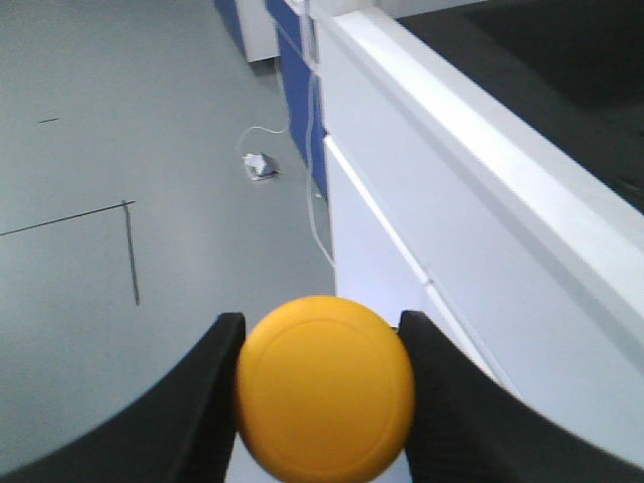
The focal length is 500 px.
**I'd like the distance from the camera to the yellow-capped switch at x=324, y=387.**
approx. 9.9 centimeters

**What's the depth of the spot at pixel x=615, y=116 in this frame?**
approx. 49.9 centimeters

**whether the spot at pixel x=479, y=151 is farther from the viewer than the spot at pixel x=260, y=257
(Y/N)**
N

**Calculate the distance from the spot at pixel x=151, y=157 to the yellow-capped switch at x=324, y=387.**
approx. 202.6 centimeters

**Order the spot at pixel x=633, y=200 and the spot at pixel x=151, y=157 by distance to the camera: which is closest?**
the spot at pixel x=633, y=200

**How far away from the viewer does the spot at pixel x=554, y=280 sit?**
approx. 37.5 centimeters

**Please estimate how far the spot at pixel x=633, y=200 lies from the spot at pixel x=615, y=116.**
approx. 13.9 centimeters

